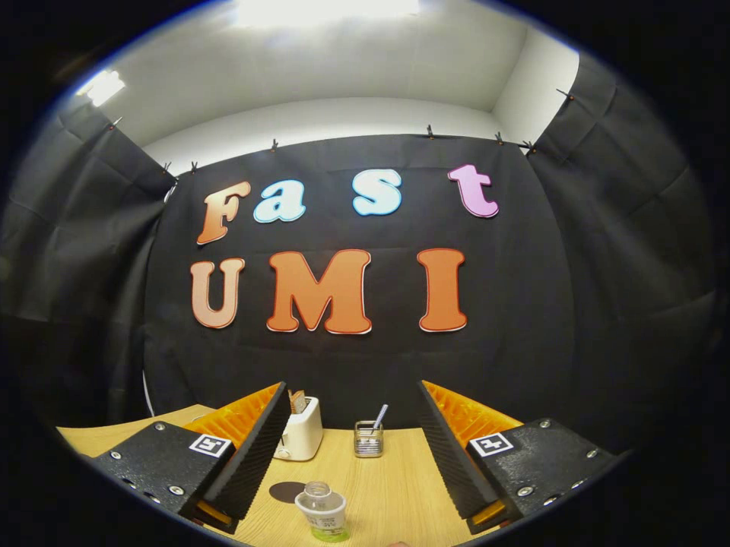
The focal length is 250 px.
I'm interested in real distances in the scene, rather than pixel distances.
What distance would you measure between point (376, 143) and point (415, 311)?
0.781 meters

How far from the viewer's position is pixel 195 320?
2.360 ft

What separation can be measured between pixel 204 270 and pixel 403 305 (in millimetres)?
701

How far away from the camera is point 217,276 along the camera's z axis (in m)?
0.760

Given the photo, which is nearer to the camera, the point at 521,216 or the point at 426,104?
the point at 521,216

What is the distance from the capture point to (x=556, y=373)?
602mm

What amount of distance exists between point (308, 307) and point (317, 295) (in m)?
0.046

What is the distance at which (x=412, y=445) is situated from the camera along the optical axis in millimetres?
499

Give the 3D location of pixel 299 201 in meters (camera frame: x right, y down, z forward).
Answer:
(-0.225, -0.292, 0.823)

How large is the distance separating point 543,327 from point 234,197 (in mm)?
1260

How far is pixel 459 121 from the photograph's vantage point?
152.3 cm

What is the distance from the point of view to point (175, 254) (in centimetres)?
79.8

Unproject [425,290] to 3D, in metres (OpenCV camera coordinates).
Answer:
(0.175, 0.056, 0.704)

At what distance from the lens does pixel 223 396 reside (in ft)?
2.124

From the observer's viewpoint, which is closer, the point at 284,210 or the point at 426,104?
the point at 284,210

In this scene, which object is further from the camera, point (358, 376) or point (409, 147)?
point (409, 147)

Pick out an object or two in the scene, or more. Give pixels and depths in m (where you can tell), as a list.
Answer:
- wooden table [395, 485]
- small clear bottle [323, 513]
- small wire holder [367, 437]
- dark round coaster [287, 491]
- white toaster [300, 429]: 0.399 m

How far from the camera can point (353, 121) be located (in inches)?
58.56
